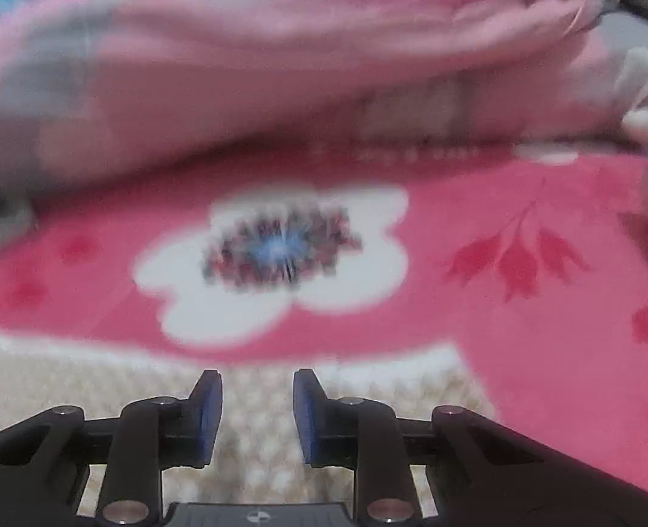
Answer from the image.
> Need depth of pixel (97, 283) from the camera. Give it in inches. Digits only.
14.6
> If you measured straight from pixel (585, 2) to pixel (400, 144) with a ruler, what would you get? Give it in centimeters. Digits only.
30.4
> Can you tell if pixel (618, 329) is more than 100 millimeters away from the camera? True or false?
true
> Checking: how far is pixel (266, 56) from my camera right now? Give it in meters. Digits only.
0.347
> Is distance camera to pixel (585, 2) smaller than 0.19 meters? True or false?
false
